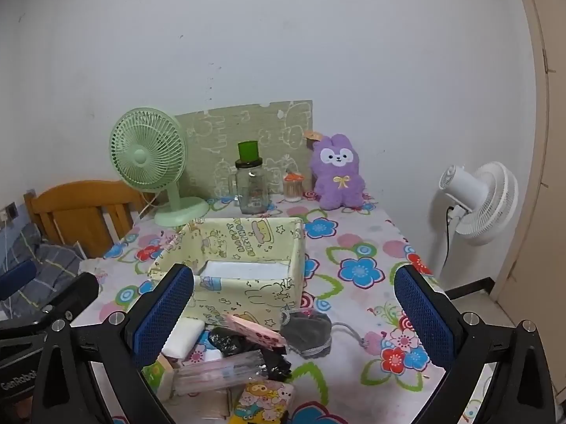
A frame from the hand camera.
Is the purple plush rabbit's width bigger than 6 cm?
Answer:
Yes
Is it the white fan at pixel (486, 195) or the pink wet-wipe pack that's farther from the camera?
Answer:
The white fan
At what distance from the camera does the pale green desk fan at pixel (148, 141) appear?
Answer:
44.9 cm
